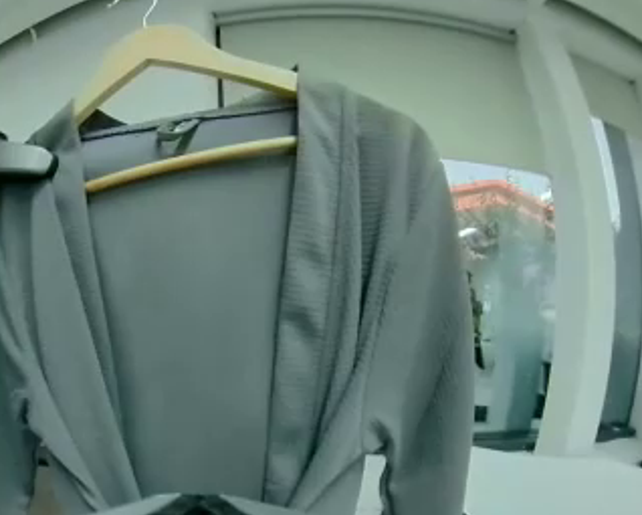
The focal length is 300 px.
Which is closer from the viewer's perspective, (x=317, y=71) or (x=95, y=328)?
(x=95, y=328)

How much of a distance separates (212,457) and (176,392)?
0.176ft

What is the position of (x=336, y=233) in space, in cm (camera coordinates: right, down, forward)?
(1.0, -1.6, 21.6)

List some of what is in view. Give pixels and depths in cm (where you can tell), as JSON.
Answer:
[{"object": "garment", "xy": [202, 328], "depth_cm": 19.4}, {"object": "hanger", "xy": [180, 57]}]

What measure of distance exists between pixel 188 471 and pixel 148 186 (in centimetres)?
21.8

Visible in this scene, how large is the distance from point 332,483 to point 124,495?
0.496 feet

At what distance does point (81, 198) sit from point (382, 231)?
226mm

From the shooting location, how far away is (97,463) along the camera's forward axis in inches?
5.49

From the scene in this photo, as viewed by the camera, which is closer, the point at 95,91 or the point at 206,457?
the point at 206,457

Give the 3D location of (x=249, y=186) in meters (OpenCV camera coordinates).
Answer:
(-0.049, -0.052, 0.222)

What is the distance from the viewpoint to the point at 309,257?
0.205 metres

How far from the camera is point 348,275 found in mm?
207

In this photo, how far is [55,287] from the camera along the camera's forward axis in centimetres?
16.9

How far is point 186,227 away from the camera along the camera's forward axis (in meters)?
0.207

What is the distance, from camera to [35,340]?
0.507ft

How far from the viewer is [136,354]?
0.180 metres

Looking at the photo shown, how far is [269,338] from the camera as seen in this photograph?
19.9 cm
